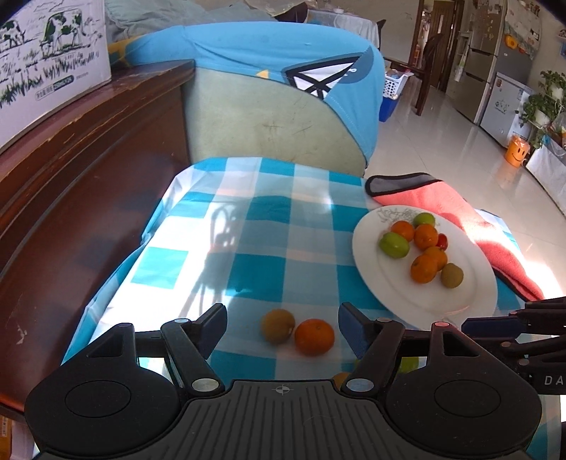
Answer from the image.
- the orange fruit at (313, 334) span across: 3 cm
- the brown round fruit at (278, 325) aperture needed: 3 cm
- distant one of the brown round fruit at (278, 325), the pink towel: the pink towel
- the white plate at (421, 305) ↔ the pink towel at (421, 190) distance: 21 cm
